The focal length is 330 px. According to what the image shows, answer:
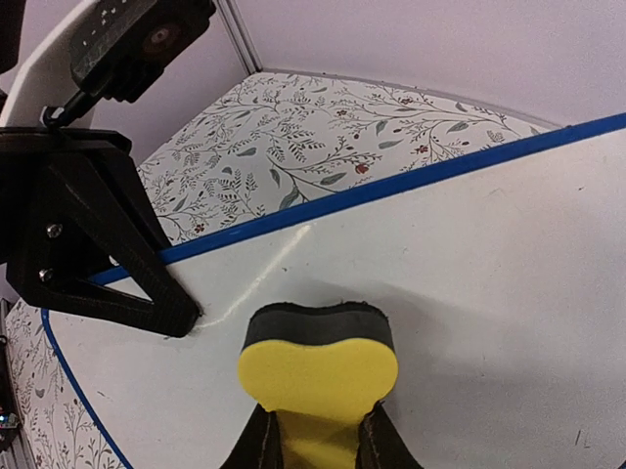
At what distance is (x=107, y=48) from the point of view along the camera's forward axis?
0.271ft

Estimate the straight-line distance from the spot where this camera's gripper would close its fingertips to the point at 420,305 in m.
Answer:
0.044

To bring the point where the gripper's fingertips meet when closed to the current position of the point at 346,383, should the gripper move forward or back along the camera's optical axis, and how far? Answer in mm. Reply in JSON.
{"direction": "back", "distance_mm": 21}

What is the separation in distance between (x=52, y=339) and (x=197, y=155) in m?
0.403

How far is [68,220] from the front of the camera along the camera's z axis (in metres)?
0.099

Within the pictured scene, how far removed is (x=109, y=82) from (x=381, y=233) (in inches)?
4.25

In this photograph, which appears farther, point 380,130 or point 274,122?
point 274,122

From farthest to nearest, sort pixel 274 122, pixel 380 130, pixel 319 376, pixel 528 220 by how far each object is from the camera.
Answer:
1. pixel 274 122
2. pixel 380 130
3. pixel 528 220
4. pixel 319 376

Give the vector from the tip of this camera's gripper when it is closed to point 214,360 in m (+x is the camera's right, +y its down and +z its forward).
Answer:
(-0.039, -0.004, 0.023)

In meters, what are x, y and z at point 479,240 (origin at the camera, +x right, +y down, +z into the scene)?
(0.052, 0.002, 0.096)

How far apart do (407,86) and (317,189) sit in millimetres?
248

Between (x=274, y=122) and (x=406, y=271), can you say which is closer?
(x=406, y=271)

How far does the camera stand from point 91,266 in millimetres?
124

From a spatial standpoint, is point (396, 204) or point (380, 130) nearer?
point (396, 204)

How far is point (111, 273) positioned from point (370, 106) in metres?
0.411

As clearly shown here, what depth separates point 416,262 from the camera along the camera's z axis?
0.327 ft

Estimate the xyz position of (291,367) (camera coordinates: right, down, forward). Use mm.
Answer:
(-5, 31, 72)

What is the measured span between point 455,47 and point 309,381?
44.7 cm

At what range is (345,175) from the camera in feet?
1.202

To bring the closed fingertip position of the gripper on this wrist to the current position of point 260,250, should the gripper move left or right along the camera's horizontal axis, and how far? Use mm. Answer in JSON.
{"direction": "left", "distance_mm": 19}

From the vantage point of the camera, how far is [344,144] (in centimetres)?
40.1

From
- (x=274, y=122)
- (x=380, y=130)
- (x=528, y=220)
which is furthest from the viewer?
(x=274, y=122)

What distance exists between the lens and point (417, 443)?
0.112 meters

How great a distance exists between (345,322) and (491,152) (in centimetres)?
6.7

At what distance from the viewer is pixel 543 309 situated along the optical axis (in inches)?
3.83

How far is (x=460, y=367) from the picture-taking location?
0.342 feet

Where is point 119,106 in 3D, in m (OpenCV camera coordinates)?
(-0.349, -0.226, 0.498)
